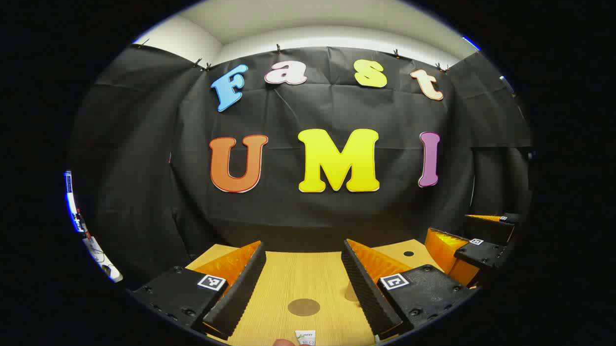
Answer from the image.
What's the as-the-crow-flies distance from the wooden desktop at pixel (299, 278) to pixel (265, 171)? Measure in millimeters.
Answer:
496 mm
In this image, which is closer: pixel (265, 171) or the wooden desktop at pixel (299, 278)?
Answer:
The wooden desktop at pixel (299, 278)
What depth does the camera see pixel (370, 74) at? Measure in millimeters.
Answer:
678 mm
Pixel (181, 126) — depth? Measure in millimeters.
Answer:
600 mm
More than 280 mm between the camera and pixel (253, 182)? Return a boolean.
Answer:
True
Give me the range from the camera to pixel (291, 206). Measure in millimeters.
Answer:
630 mm
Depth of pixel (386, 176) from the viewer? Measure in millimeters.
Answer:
634 mm
